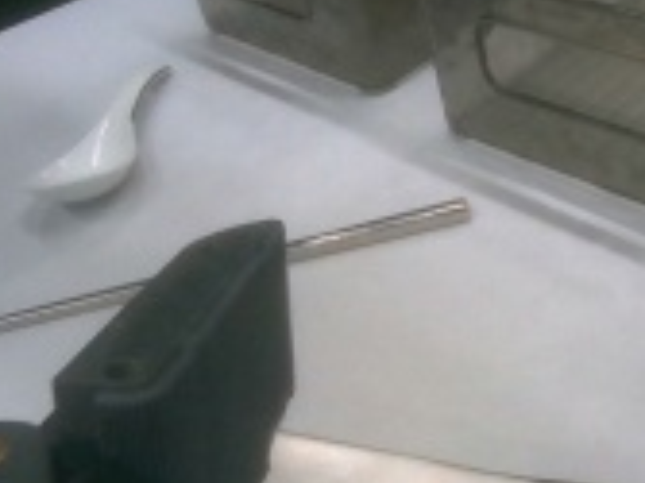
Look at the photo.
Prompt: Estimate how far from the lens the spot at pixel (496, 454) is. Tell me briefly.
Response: Approximately 22.7 centimetres.

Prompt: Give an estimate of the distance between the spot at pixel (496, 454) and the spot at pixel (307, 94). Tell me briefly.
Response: 22.9 centimetres or so.

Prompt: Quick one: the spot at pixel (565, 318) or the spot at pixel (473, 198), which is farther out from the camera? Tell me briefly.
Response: Farther: the spot at pixel (473, 198)

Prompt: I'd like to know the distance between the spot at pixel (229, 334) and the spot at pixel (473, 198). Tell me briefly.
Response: The distance is about 24.0 centimetres.

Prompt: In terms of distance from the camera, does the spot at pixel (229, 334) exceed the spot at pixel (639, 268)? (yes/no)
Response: no

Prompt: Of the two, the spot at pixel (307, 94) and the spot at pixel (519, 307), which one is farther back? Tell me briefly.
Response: My answer is the spot at pixel (307, 94).

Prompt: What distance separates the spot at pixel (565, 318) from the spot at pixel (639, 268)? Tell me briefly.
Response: Somewhere around 3.2 centimetres.

